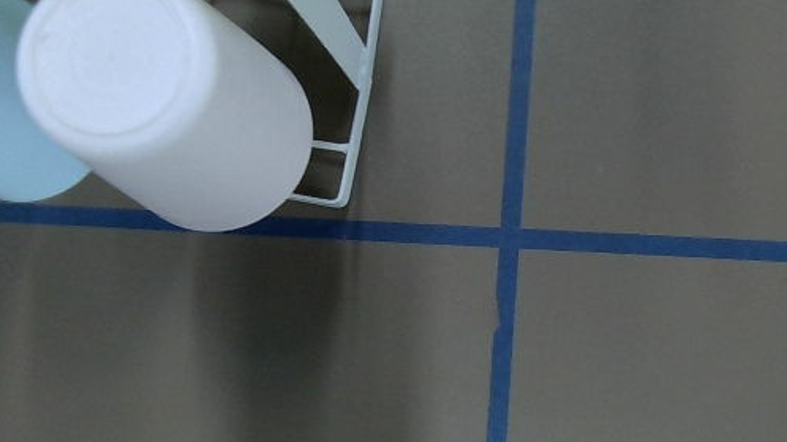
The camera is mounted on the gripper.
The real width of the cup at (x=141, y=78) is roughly 6 centimetres.
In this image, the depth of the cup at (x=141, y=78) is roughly 20 centimetres.
